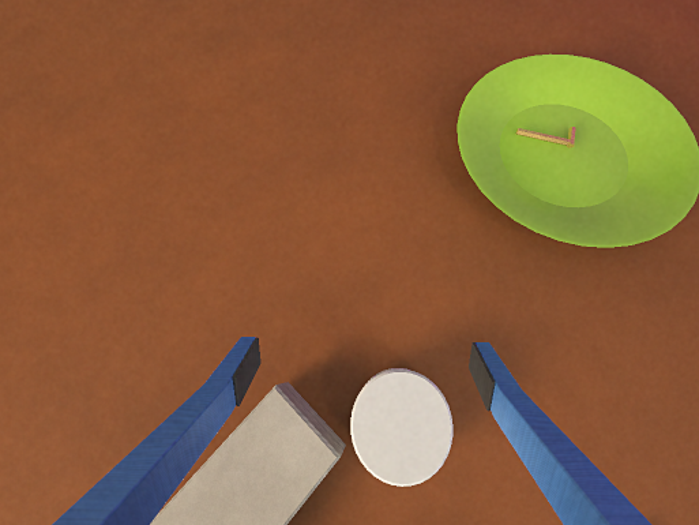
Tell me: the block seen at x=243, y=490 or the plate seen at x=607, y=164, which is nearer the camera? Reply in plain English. Looks like the block.
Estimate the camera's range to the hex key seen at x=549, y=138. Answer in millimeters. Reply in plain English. It's roughly 237 mm from the lens.
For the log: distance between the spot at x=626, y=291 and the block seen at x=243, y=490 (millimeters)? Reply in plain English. About 272 mm, straight-line.
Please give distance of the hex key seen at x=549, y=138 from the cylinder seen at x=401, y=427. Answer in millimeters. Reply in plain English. roughly 247 mm
